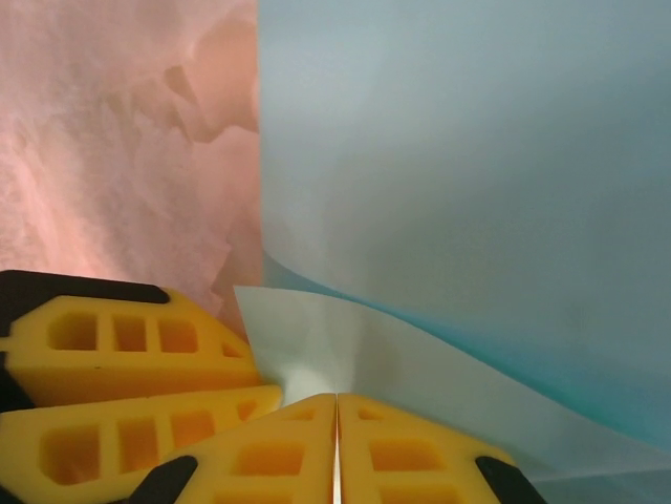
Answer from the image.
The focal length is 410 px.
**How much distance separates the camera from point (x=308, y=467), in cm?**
6.1 centimeters, roughly.

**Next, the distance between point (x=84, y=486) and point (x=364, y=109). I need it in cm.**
About 8.1 centimeters.

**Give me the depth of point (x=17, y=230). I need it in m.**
I'd say 0.230 meters.

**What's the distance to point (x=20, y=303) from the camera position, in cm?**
Estimated at 8.5 centimeters.

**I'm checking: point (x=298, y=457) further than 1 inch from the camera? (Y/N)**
Y

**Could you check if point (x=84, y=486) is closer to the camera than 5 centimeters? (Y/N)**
N

